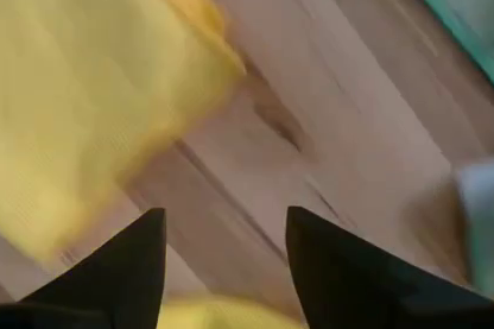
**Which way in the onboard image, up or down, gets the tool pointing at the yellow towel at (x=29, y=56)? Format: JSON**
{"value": "up"}

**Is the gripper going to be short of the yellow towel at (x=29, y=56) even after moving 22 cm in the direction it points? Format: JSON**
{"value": false}

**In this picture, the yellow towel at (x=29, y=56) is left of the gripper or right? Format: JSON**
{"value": "left"}

